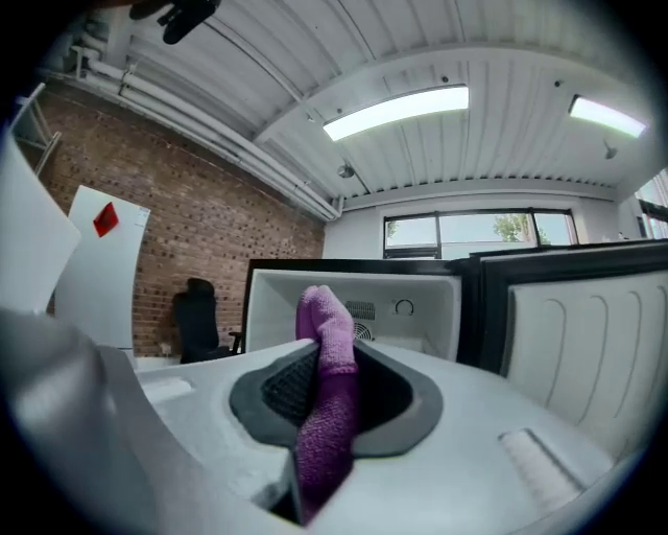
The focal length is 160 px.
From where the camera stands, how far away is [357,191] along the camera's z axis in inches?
101.54

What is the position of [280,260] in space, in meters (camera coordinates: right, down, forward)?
(-0.108, -0.008, 0.295)

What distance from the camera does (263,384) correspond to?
0.051 meters

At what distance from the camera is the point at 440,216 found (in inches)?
89.19

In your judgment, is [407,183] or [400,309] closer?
[400,309]

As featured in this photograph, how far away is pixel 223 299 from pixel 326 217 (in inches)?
82.60

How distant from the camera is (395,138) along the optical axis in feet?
4.698

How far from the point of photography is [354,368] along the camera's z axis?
90 millimetres

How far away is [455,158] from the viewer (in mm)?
1483

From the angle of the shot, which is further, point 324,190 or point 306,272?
point 324,190

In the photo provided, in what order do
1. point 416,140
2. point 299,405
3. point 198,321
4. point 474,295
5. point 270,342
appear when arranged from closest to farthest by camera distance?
point 299,405 < point 474,295 < point 270,342 < point 198,321 < point 416,140

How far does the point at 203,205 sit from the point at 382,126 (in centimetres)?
201.6

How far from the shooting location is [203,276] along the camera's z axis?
4.298 feet

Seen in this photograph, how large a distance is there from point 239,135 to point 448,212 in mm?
2992

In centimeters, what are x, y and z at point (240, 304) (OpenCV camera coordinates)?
(-110.5, 46.0, 164.2)

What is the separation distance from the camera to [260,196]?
6.106 ft

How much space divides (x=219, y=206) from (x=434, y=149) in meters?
2.534

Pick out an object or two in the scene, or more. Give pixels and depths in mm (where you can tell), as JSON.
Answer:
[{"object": "cloth", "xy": [325, 401]}, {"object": "fridge", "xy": [419, 308], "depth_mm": 344}]
